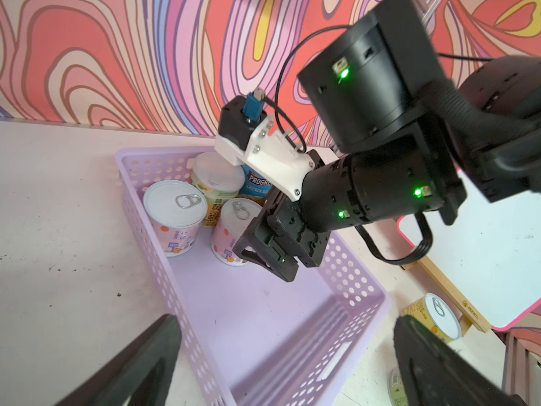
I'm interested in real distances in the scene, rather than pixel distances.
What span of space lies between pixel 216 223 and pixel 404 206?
10.90 inches

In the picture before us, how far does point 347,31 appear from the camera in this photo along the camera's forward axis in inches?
5.02

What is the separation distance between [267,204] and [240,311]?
0.160 metres

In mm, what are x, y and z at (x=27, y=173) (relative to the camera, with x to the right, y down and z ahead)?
(-309, -35, 312)

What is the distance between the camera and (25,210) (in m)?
0.282

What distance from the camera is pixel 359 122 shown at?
0.479 ft

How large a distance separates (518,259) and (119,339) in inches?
27.18

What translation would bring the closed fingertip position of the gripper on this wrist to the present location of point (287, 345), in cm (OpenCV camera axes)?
(1.6, 12.5, 20.4)

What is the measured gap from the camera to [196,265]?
0.320 meters

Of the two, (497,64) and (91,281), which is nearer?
(497,64)

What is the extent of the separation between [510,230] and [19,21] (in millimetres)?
893

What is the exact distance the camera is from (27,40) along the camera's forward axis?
1.082ft

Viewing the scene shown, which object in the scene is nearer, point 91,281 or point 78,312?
point 78,312

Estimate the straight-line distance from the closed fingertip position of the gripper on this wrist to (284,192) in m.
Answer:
0.125

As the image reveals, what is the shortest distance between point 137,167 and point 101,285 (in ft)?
0.443

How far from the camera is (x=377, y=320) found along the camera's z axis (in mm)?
282

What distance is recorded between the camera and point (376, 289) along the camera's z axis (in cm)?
33.0

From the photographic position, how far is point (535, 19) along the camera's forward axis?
1.511ft

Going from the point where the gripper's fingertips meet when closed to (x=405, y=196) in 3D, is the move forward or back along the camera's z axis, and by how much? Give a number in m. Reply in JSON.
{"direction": "forward", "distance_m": 0.061}

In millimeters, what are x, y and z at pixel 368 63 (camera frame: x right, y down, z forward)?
(58, -78, 129)

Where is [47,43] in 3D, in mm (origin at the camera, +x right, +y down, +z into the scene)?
(-313, -211, 340)

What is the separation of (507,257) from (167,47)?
0.772 metres

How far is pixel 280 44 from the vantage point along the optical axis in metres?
0.511

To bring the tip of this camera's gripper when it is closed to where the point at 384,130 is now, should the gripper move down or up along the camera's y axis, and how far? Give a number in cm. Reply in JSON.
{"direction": "up", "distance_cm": 9.3}

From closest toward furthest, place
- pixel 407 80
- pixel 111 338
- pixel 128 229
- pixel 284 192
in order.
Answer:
pixel 407 80 < pixel 284 192 < pixel 111 338 < pixel 128 229

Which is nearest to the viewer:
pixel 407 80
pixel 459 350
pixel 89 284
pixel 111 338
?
pixel 407 80
